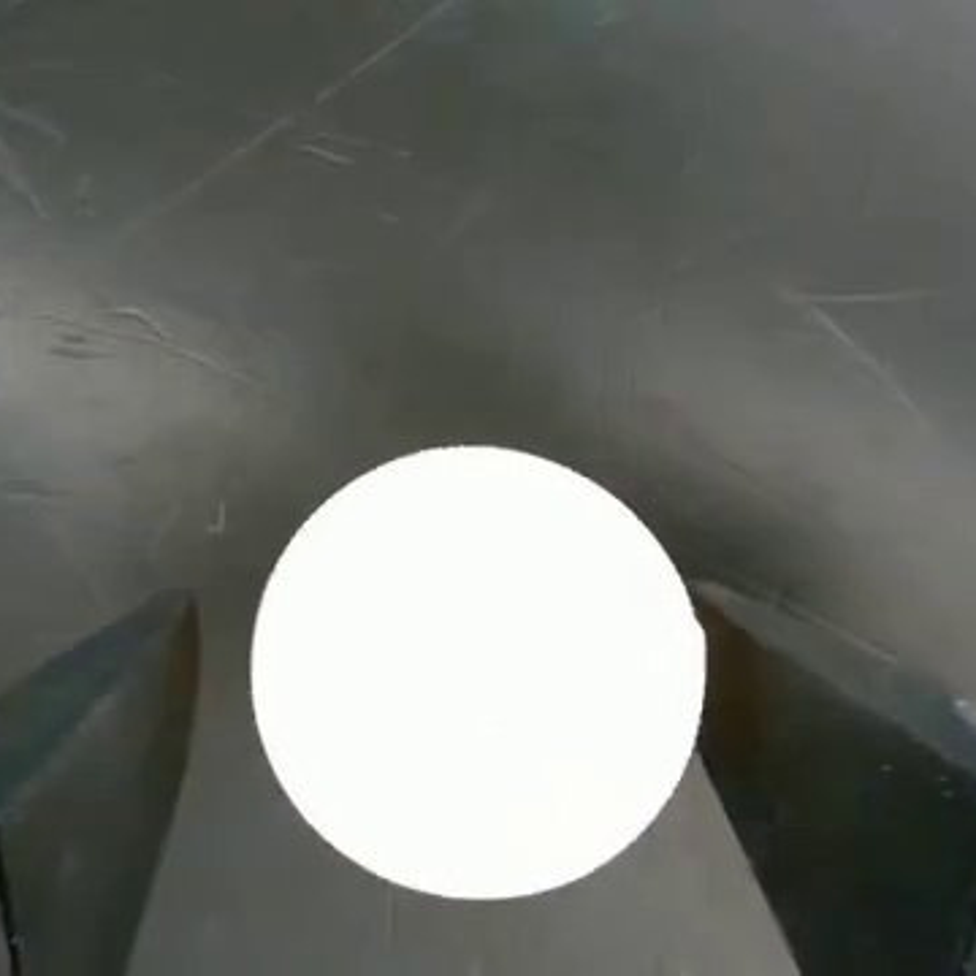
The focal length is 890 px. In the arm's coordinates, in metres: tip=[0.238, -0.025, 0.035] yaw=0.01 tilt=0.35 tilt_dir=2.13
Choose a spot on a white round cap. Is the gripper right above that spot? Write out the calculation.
White round cap: at (478, 673)
Where the gripper would land: (454, 633)
Offset right in the picture ≈ 0.004 m
Offset up in the picture ≈ 0.000 m
Picture right, in the arm's axes = (cos(yaw), sin(yaw)) = (cos(0.01), sin(0.01)) = (1.000, 0.010)
Picture up, in the arm's axes = (-sin(yaw), cos(yaw)) = (-0.010, 1.000)
Move = offset right × picture right + offset up × picture up = 0.004 × (1.000, 0.010) + 0.000 × (-0.010, 1.000) = (0.004, 0.000) m
New position = tip + move = (0.238, -0.025) + (0.004, 0.000) = (0.242, -0.025) m
Length of the move = √(0.004² + 0.000²) = 0.004 m
Lined up (within 0.02 m)? 0.004 < 0.02, so yes
